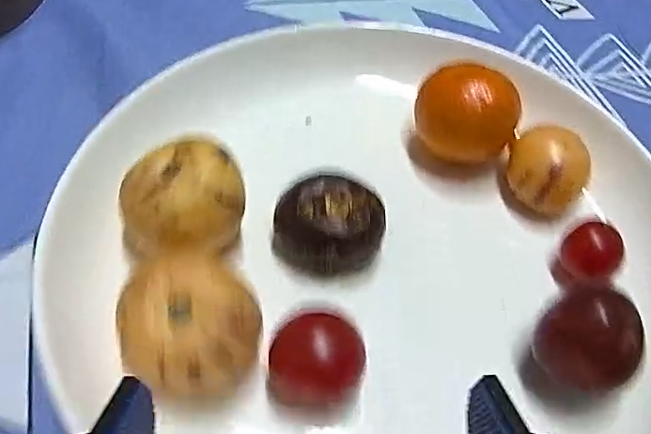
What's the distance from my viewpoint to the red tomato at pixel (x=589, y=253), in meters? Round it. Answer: 0.21
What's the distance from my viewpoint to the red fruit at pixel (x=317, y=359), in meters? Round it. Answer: 0.17
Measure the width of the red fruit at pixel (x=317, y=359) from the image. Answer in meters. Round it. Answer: 0.03
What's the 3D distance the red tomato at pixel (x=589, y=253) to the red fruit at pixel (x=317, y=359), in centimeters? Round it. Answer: 12
